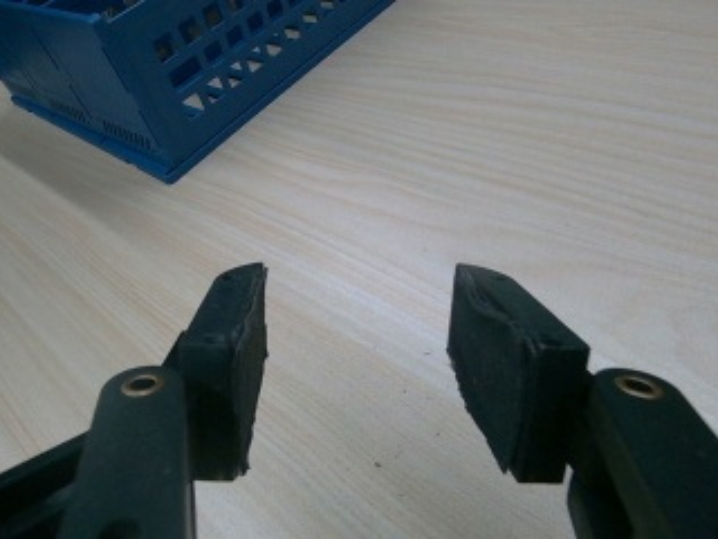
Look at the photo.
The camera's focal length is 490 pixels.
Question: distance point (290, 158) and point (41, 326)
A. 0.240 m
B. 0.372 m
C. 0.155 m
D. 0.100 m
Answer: C. 0.155 m

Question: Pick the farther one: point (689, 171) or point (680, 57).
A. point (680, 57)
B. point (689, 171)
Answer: A. point (680, 57)

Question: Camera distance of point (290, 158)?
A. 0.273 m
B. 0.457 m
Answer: A. 0.273 m

